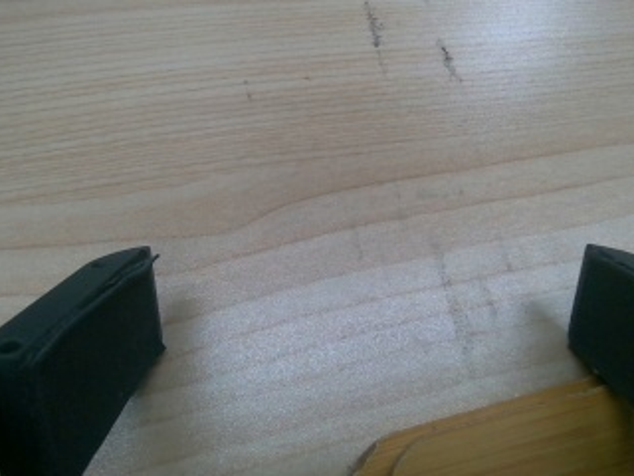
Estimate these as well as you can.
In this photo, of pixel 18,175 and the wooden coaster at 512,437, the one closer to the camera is the wooden coaster at 512,437.
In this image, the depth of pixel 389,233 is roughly 11.1 cm.
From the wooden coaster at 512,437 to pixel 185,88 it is 12.7 cm.
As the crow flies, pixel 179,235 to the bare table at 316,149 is 4.5 cm.
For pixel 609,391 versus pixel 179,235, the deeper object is pixel 179,235.
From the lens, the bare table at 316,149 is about 12.3 cm away.
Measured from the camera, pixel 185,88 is 13.4 cm away.
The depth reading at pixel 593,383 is 8.2 cm.
